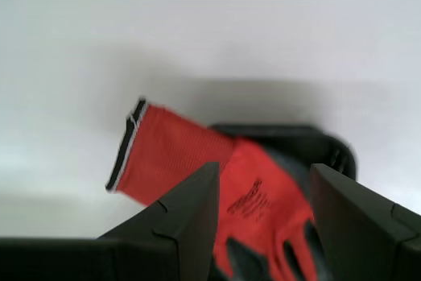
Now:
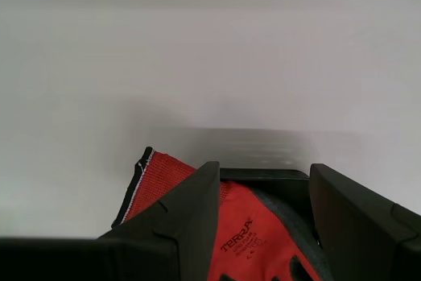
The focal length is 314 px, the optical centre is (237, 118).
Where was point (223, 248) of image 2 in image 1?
[229, 210]
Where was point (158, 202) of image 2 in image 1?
on the gripper
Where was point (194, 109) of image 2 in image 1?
[196, 58]
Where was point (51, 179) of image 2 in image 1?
[45, 137]
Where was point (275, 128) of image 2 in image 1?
[288, 78]
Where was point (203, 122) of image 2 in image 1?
[206, 72]
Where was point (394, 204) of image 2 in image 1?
on the gripper
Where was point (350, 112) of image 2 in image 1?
[376, 58]
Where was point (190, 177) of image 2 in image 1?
on the gripper
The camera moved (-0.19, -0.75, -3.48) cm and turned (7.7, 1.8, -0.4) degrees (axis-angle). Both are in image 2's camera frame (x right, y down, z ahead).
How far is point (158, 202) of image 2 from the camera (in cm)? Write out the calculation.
Same point in image 1: it moves with the camera, so can't triangulate
Depth by eye ≈ 7.3 cm
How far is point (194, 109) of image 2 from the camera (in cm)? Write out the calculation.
Same point in image 1: (196, 58)
Lens distortion: small
Without the rotation = (196, 58) rotated by (-7.7, -1.8, 0.4) degrees = (187, 100)
Disparity in y = 100 − 109 = -9 px, too small to triangulate
Depth by eye ≈ 31.2 cm
